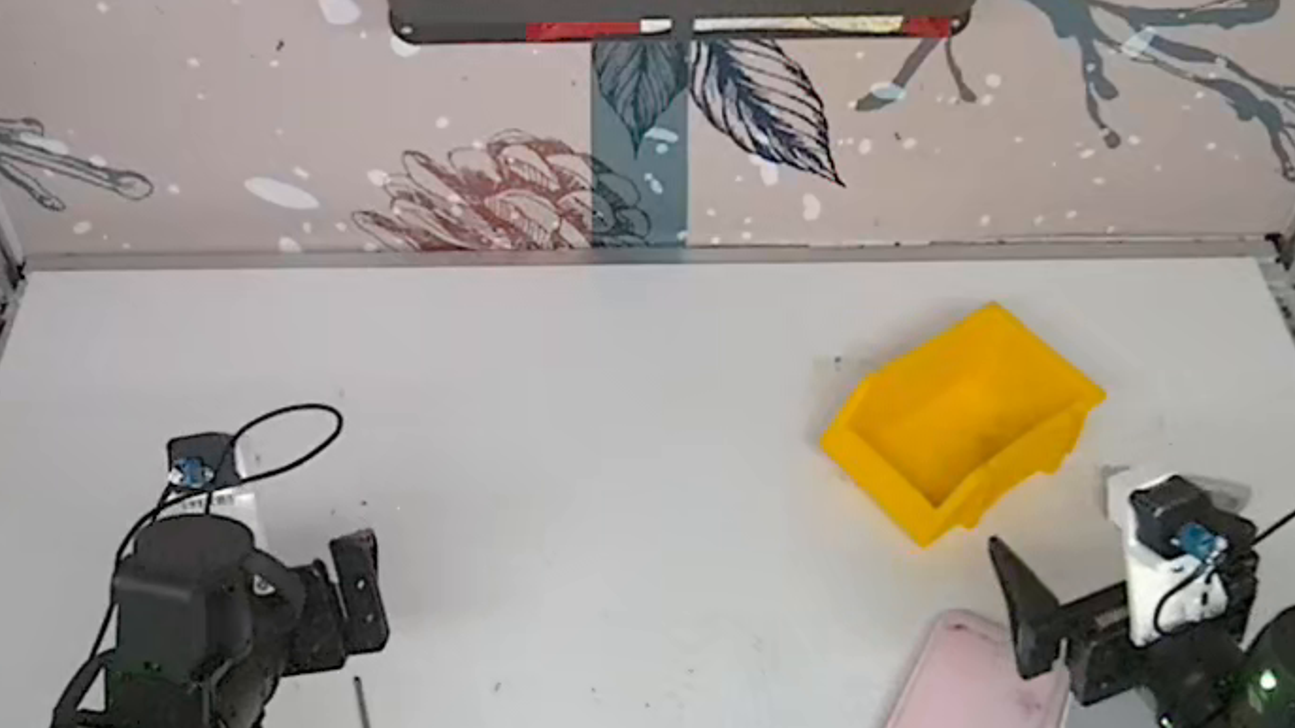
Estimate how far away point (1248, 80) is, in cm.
114.3
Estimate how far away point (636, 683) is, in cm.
96.5
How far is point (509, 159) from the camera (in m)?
1.206
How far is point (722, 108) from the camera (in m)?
1.174
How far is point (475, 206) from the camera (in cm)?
124.2
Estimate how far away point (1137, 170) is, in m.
1.213
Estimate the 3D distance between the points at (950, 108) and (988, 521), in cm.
36.2
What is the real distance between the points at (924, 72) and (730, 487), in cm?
39.1
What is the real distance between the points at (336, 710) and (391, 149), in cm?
49.0
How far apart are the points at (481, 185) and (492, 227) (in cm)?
4.6
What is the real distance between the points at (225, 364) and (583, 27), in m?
0.457
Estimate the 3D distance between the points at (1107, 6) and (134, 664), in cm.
88.8
